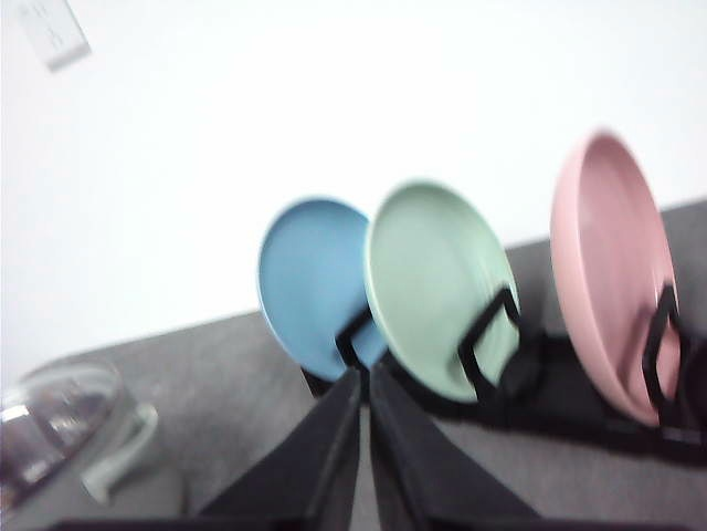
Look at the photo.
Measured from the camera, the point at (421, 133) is 27.9 inches away.
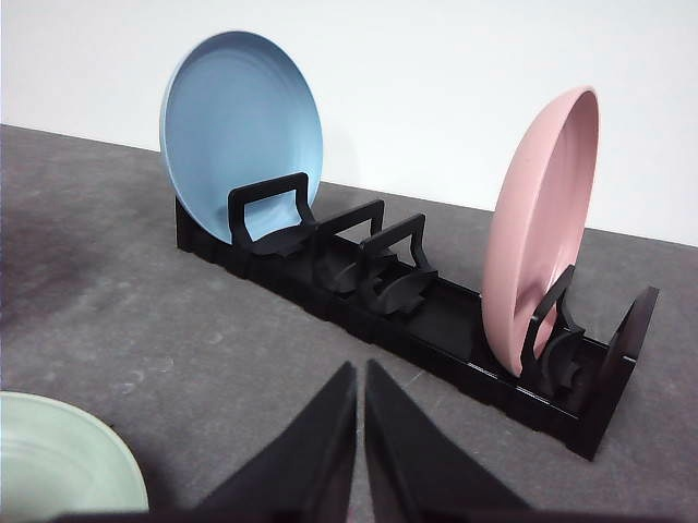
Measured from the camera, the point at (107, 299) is 15.8 inches away.
